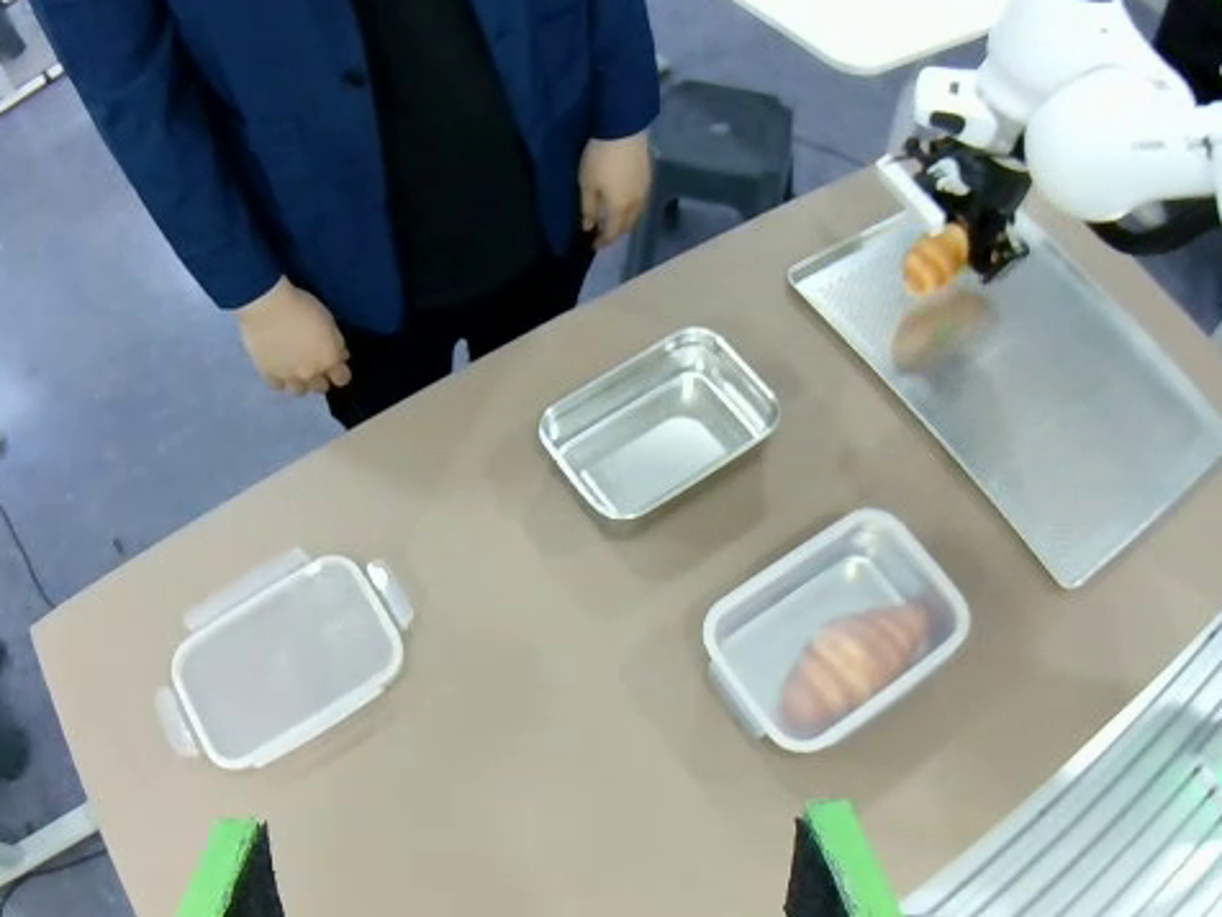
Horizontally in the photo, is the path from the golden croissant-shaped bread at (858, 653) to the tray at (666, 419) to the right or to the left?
Left.
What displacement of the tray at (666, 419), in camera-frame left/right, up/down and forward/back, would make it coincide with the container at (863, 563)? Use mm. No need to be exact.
Right 155 mm; down 130 mm; back 80 mm.
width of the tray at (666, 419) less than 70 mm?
No.
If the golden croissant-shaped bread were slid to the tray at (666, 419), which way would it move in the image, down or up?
Up.
